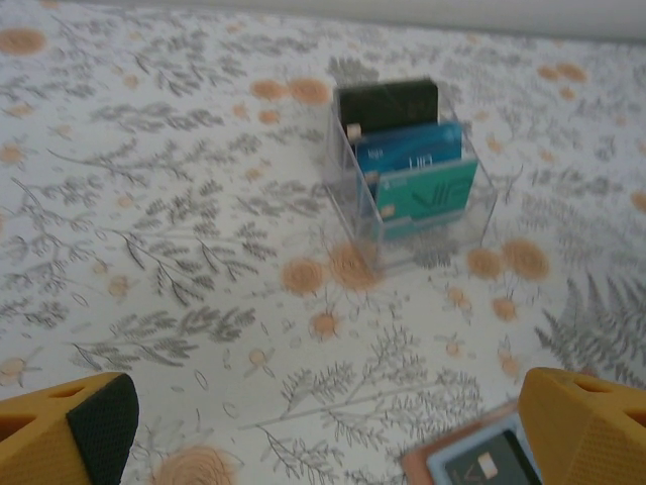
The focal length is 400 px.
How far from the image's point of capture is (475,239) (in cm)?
32.6

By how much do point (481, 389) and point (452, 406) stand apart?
1.00 inches

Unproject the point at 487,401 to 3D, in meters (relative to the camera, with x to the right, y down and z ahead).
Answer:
(0.110, 0.104, 0.258)

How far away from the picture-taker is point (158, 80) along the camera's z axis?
0.361m

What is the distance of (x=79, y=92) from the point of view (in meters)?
0.337

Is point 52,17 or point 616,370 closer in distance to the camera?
point 616,370

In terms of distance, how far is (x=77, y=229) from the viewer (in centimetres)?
27.0

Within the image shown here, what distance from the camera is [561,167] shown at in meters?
0.400

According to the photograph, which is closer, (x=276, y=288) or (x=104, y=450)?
(x=104, y=450)

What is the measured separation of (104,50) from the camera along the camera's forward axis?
1.212ft

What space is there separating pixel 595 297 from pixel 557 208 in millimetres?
90

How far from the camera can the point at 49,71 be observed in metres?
0.343

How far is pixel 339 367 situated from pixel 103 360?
0.141m

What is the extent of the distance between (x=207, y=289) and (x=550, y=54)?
0.538m

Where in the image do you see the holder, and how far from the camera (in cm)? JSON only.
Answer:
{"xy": [474, 464], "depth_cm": 22.6}

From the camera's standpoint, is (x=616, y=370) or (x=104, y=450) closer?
(x=104, y=450)

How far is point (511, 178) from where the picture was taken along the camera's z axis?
37.6cm

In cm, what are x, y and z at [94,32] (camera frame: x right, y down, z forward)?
(-21.7, -20.3, 38.0)
